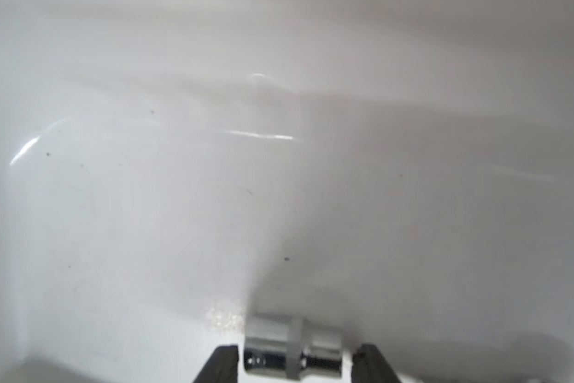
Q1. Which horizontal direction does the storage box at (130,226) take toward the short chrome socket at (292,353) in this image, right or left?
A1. right

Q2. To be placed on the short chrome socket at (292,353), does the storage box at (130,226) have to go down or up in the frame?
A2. down

